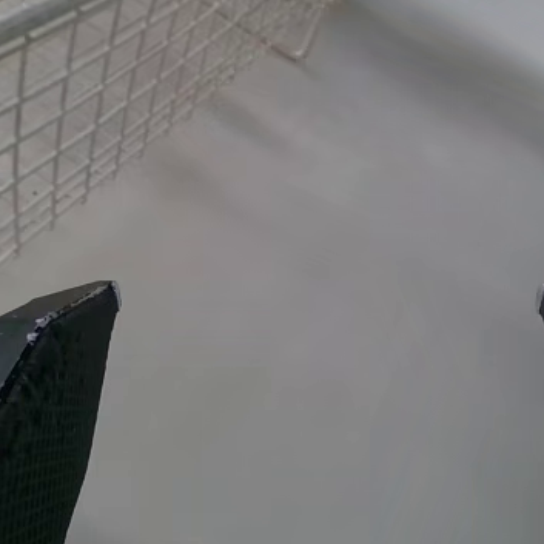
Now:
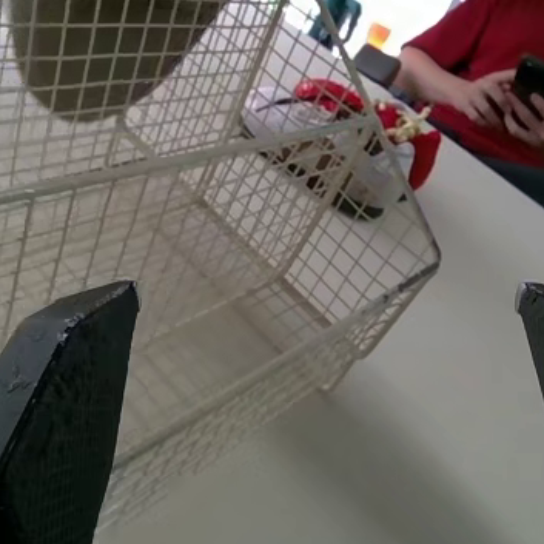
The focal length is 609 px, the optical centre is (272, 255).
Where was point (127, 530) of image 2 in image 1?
[127, 259]
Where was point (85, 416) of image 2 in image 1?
on the gripper
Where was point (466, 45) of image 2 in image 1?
out of view
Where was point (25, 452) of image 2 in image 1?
on the gripper
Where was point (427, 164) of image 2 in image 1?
out of view
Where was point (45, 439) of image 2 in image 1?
on the gripper
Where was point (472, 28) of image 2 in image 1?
out of view
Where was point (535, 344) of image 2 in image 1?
on the gripper
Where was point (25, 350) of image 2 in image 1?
on the gripper
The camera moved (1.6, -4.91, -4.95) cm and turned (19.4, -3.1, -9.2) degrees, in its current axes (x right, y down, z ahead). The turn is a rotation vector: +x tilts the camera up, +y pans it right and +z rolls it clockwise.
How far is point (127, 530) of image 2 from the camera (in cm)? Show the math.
In image 1: (127, 259)
Lens distortion: small
Corrected for the turn = (127, 259) rotated by (-19.4, 3.1, 9.2) degrees = (139, 449)
Disparity in y = 449 − 530 = -81 px
Pixels from centre = 449 − 255 = 194 px
Depth = (focal length × move down − pixels from centre × move ahead) ÷ disparity = (609 × (-4.91) − 194 × (-4.95)) ÷ (-81) = (-2990.19 − (-960.3)) ÷ (-81) = -2029.89 ÷ (-81) = 25.1 cm
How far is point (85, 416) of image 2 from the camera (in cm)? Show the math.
In image 1: it moves with the camera, so can't triangulate
Depth ≈ 7.6 cm
